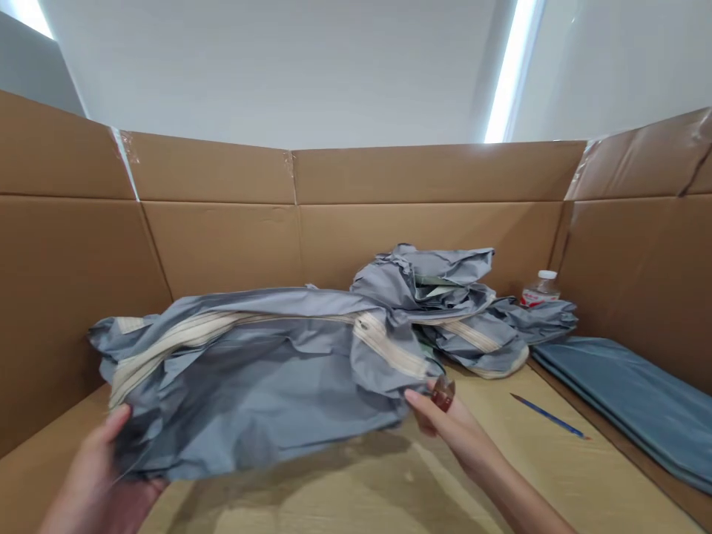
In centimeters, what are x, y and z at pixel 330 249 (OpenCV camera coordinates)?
(-8.1, -7.4, 73.6)

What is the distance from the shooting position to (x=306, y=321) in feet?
0.86

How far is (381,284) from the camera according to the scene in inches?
19.19

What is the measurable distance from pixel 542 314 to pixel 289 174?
2.525ft

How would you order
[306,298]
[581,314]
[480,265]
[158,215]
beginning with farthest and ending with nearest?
1. [581,314]
2. [158,215]
3. [480,265]
4. [306,298]

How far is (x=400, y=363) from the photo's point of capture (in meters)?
0.29

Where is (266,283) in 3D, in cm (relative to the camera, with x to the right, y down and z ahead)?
(-29.3, 7.2, 74.8)

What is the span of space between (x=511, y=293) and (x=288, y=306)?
2.483 ft

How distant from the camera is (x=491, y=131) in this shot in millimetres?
772

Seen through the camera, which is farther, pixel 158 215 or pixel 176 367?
pixel 158 215

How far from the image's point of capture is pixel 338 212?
676 mm

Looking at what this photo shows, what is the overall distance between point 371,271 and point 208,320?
334 mm

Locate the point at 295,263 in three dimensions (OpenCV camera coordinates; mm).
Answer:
(-194, -13, 745)

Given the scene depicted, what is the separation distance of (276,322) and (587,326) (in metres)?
0.75

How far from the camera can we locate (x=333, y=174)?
2.125 feet

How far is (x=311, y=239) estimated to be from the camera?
0.71m

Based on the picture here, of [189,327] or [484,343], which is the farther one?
[484,343]

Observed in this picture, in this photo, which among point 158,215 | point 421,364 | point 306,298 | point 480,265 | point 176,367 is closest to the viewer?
point 176,367

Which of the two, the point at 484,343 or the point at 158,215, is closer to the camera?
the point at 484,343

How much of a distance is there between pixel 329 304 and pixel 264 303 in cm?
6.9

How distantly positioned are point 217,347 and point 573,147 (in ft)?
3.04

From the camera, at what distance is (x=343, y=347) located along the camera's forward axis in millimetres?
283

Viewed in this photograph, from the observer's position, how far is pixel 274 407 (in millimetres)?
246
